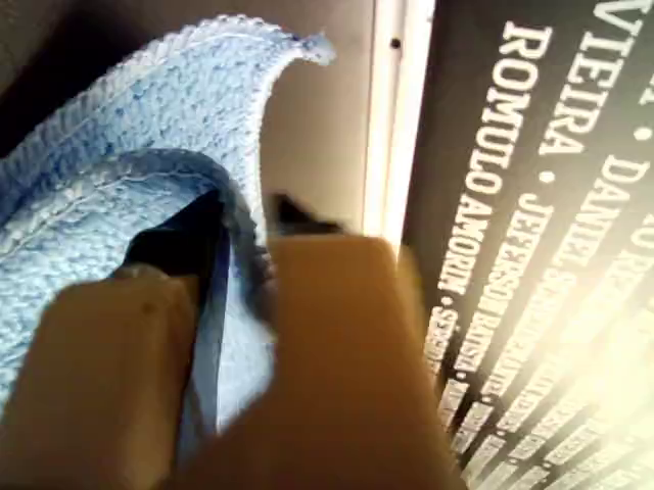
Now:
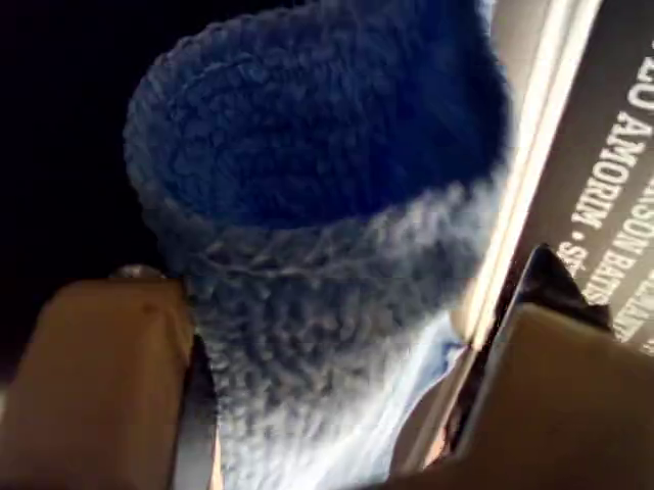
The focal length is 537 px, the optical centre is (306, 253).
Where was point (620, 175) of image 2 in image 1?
[473, 248]
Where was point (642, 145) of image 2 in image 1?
[486, 222]
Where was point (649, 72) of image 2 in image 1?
[480, 162]
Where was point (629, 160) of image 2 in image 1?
[478, 235]
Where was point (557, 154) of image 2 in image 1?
[415, 232]
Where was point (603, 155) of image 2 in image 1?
[455, 232]
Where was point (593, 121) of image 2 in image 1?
[441, 204]
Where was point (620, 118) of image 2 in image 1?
[464, 201]
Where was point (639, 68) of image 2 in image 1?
[471, 159]
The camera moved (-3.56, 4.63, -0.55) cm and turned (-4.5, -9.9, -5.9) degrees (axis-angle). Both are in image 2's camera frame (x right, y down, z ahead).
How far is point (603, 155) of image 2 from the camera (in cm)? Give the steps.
In image 1: (455, 232)
Lens distortion: small
With the camera's turn undone = (455, 232) rotated by (4.5, 9.9, 5.9) degrees = (566, 208)
Disparity in y = 208 - 155 = 53 px
Pixels from centre = 208 - 253 = -45 px
Depth = (focal length * move down - pixels from centre * move ahead) / disparity = (537 * 4.63 - (-45) * (-0.55)) / 53 = (2486.31 - 24.75) / 53 = 2461.56 / 53 = 46.4 cm
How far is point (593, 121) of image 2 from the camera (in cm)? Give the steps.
In image 1: (441, 204)
Lens distortion: small
With the camera's turn undone = (441, 204) rotated by (4.5, 9.9, 5.9) degrees = (554, 177)
Disparity in y = 177 - 121 = 56 px
Pixels from centre = 177 - 253 = -76 px
Depth = (focal length * move down - pixels from centre * move ahead) / disparity = (537 * 4.63 - (-76) * (-0.55)) / 56 = (2486.31 - 41.8) / 56 = 2444.51 / 56 = 43.7 cm
